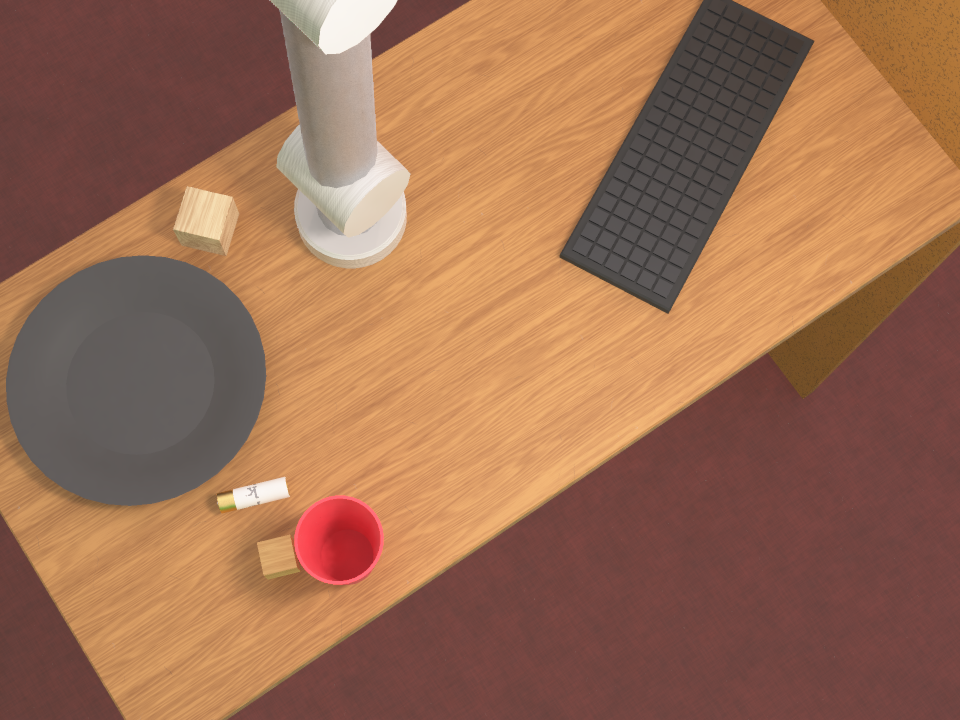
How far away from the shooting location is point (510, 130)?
1.560 m

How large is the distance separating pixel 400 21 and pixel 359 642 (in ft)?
3.566

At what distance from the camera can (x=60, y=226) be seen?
2.430 meters

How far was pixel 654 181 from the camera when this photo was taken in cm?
152.9

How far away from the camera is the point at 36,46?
251.8 cm

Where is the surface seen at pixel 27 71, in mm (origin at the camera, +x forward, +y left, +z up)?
(2505, 791, 505)

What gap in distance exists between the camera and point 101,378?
1.473 metres

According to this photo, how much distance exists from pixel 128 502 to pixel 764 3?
0.880 meters

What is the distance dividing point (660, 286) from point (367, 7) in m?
0.554

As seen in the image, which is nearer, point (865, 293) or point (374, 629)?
point (865, 293)

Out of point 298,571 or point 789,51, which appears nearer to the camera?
point 298,571

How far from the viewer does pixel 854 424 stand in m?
2.365

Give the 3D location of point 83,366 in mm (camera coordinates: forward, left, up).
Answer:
(1476, 409, -7)

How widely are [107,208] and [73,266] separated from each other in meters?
0.967

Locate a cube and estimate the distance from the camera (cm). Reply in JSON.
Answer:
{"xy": [206, 221], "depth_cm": 147.3}

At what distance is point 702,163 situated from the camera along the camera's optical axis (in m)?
1.536

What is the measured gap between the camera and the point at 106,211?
2439mm

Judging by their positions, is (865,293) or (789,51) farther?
(865,293)
